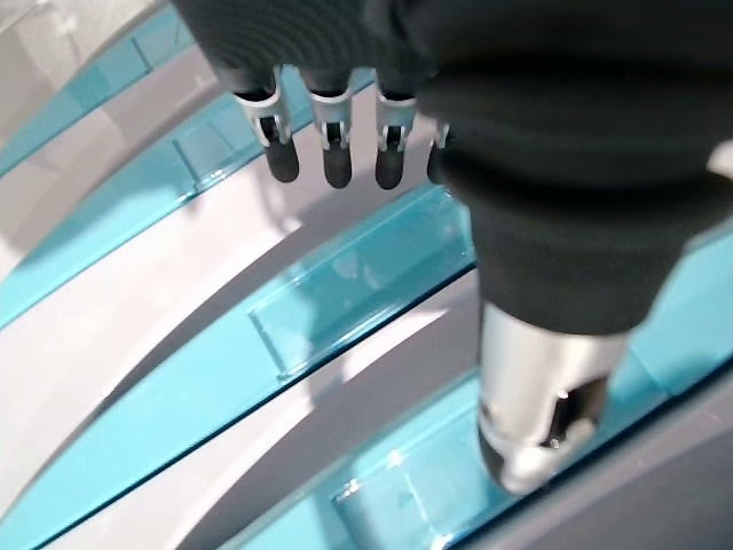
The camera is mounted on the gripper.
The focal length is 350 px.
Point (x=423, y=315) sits 16.7cm from the camera.
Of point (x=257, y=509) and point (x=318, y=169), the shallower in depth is point (x=257, y=509).
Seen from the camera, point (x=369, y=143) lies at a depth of 20.7cm.
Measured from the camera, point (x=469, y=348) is 16.1cm away.
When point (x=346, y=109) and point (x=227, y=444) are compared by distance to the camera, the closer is point (x=346, y=109).
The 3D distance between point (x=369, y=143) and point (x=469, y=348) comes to 13.1cm.
